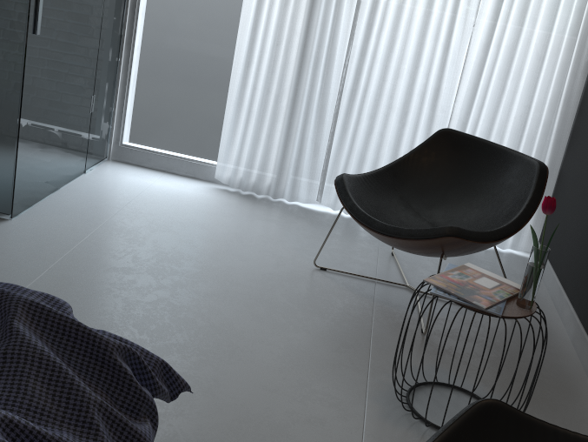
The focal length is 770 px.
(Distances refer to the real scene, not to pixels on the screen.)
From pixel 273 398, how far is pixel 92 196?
1.85 metres

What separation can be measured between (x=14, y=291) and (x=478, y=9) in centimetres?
312

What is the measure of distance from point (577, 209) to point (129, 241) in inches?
82.7

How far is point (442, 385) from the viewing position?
2748 mm

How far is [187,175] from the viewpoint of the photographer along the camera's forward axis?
4.51m

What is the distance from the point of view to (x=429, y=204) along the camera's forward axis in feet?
11.8

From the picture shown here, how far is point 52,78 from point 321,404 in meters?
2.00

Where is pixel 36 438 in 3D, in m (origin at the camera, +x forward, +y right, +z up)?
(1.18, -0.40, -0.33)

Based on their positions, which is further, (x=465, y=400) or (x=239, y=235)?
(x=239, y=235)

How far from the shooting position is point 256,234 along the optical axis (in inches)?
150

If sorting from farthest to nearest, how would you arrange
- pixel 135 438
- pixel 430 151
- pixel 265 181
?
pixel 265 181 → pixel 430 151 → pixel 135 438

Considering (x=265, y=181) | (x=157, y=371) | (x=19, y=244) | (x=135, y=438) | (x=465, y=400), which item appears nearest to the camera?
(x=135, y=438)

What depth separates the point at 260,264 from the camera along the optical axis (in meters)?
3.47

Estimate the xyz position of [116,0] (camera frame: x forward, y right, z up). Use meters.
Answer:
(4.08, -0.96, 1.19)

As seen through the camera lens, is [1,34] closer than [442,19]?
Yes

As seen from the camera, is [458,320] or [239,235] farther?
[239,235]

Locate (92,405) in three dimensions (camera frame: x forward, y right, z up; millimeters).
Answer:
(1307, -342, -313)

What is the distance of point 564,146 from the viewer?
4.10m

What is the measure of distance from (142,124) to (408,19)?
1653 millimetres

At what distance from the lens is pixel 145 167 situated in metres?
4.52

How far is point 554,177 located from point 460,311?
119 cm

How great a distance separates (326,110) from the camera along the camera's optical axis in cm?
422

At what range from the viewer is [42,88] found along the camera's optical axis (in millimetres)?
3402
